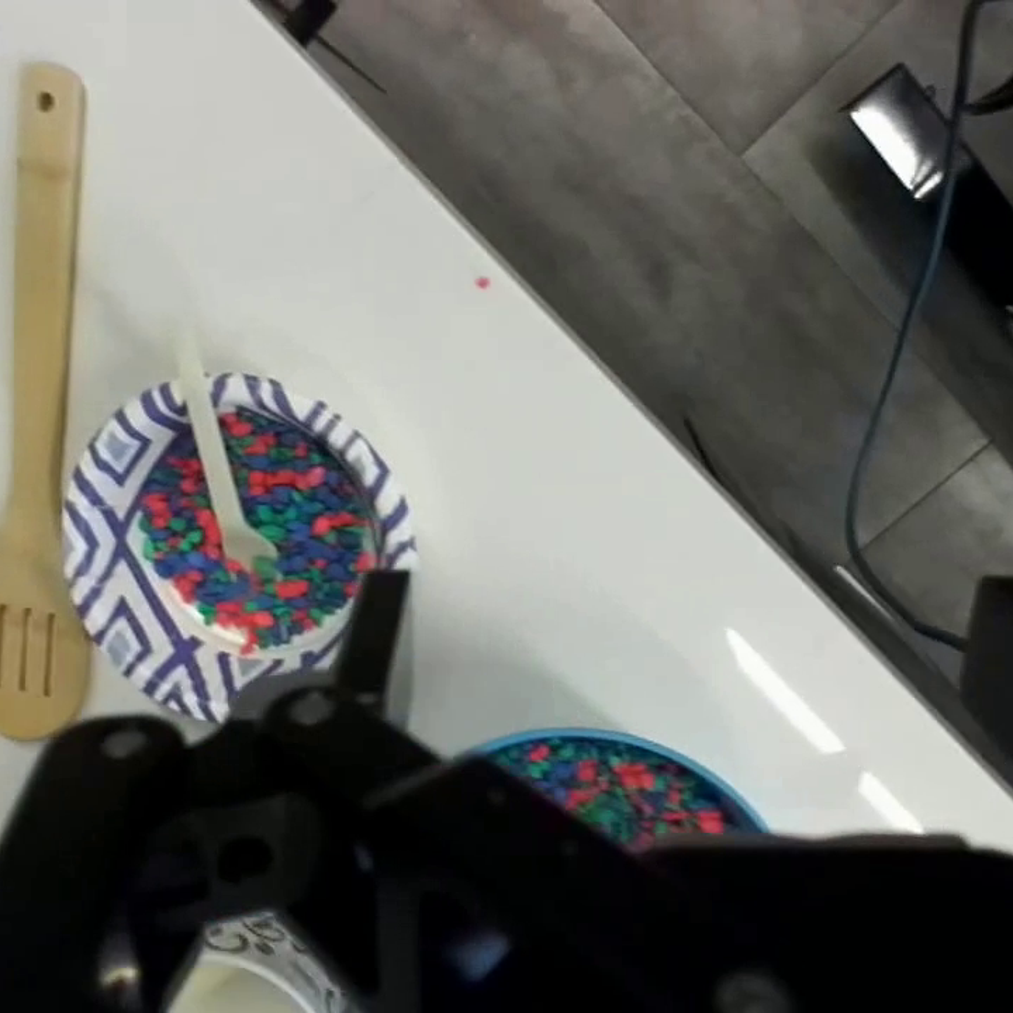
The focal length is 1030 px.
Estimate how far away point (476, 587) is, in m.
0.452
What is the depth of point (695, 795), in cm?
41.3
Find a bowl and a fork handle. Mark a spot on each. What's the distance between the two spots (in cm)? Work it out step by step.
Bowl: pixel (189, 659), depth ≈ 45.7 cm
Fork handle: pixel (52, 96), depth ≈ 42.7 cm
Offset in the image plane ≈ 24.2 cm
Depth offset = 45.7 - 42.7 = 3.0 cm
Total distance = √(offset in the image plane² + depth offset²) = √(24.2² + 3.0²) = 24.4 cm
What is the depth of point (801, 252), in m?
1.217
